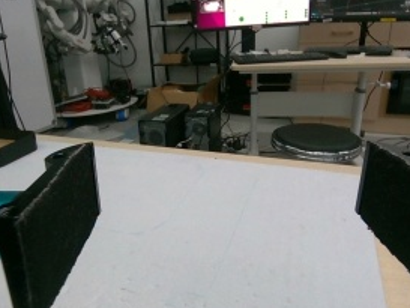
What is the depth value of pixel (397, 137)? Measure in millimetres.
around 2416 millimetres
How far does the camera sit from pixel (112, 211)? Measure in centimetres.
around 35.7 centimetres
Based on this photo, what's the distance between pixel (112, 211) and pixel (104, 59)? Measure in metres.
around 3.529 metres
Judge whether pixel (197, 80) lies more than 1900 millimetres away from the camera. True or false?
true
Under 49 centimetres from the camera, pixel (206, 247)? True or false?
true
